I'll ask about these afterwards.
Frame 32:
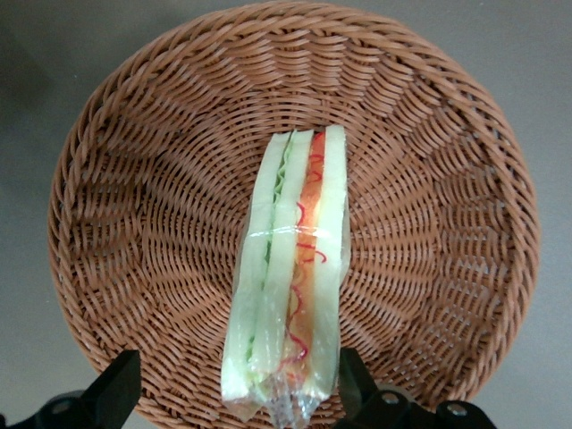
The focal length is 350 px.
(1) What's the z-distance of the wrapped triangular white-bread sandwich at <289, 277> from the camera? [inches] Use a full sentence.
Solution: The depth at the wrapped triangular white-bread sandwich at <289, 277> is 6.4 inches.
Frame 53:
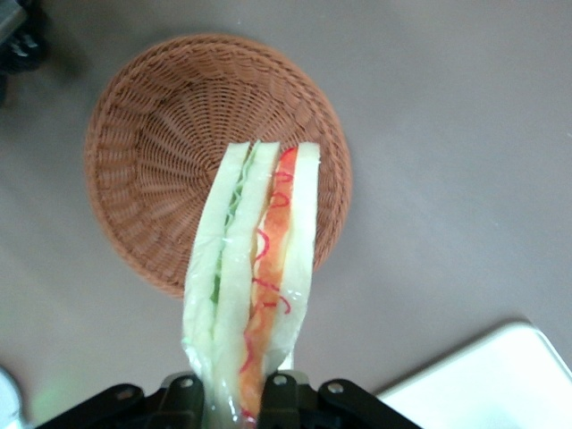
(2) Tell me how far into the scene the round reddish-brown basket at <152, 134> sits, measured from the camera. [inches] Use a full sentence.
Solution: By my estimate, the round reddish-brown basket at <152, 134> is 16.0 inches from the camera.
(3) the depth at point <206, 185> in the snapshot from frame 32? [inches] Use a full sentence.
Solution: From where the picture was taken, point <206, 185> in the snapshot from frame 32 is about 9.4 inches away.
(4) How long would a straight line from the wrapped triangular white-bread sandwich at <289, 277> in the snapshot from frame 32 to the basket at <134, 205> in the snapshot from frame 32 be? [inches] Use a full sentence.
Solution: The vector from the wrapped triangular white-bread sandwich at <289, 277> in the snapshot from frame 32 to the basket at <134, 205> in the snapshot from frame 32 has a length of 5.6 inches.
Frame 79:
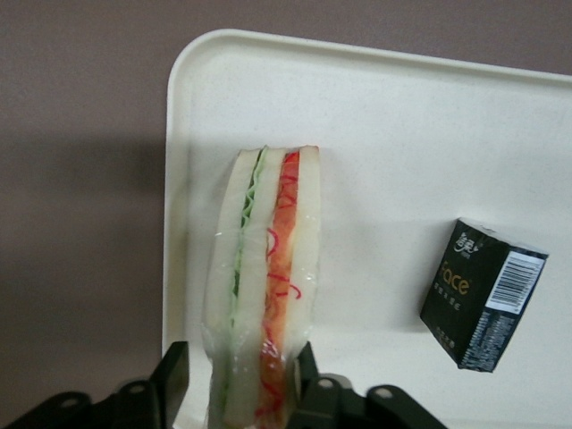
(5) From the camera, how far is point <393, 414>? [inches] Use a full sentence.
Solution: Along the camera's viewing axis, point <393, 414> is 3.8 inches out.
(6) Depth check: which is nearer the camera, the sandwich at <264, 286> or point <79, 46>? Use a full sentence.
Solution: Checking the sandwich at <264, 286> against point <79, 46>, the one with less depth is the sandwich at <264, 286>.
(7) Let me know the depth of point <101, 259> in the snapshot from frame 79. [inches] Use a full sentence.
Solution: The camera sees point <101, 259> in the snapshot from frame 79 at a depth of 8.6 inches.
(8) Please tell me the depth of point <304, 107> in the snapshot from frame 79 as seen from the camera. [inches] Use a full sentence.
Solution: Point <304, 107> in the snapshot from frame 79 has a depth from the camera of 7.8 inches.
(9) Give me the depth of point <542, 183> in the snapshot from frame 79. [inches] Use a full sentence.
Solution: Looking through the camera, point <542, 183> in the snapshot from frame 79 is about 8.5 inches away.
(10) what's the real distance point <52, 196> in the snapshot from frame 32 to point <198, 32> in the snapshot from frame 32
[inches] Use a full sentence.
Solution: Measured point to point, point <52, 196> in the snapshot from frame 32 and point <198, 32> in the snapshot from frame 32 are 5.1 inches apart.
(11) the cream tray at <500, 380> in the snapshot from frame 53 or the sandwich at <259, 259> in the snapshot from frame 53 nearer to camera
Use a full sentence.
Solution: Weighing the cream tray at <500, 380> in the snapshot from frame 53 against the sandwich at <259, 259> in the snapshot from frame 53 for camera distance, the nearer is the sandwich.
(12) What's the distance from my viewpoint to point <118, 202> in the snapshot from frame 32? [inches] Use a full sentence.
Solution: Seen from the camera, point <118, 202> in the snapshot from frame 32 lies at a depth of 9.3 inches.
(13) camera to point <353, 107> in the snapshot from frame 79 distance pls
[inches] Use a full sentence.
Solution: In camera coordinates, point <353, 107> in the snapshot from frame 79 has a depth of 7.8 inches.
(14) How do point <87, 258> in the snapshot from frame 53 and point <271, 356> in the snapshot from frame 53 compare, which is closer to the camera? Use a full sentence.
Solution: Comparing point <87, 258> in the snapshot from frame 53 and point <271, 356> in the snapshot from frame 53, the smaller distance from the camera belongs to point <271, 356> in the snapshot from frame 53.
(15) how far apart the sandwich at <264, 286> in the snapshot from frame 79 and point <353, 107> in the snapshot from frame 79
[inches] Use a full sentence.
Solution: The distance separating the sandwich at <264, 286> in the snapshot from frame 79 and point <353, 107> in the snapshot from frame 79 is roughly 4.7 inches.
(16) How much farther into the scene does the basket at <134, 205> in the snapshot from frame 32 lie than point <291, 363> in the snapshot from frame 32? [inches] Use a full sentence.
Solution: The range offset of the basket at <134, 205> in the snapshot from frame 32 beyond point <291, 363> in the snapshot from frame 32 is 3.9 inches.
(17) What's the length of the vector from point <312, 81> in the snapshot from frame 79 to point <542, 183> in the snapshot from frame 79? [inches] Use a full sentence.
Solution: As the crow flies, point <312, 81> in the snapshot from frame 79 to point <542, 183> in the snapshot from frame 79 is 6.1 inches.
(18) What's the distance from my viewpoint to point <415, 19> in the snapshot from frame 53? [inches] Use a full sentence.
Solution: The depth of point <415, 19> in the snapshot from frame 53 is 14.1 inches.
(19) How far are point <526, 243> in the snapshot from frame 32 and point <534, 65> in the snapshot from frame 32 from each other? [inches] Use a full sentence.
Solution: The segment joining point <526, 243> in the snapshot from frame 32 and point <534, 65> in the snapshot from frame 32 has a length of 4.9 inches.
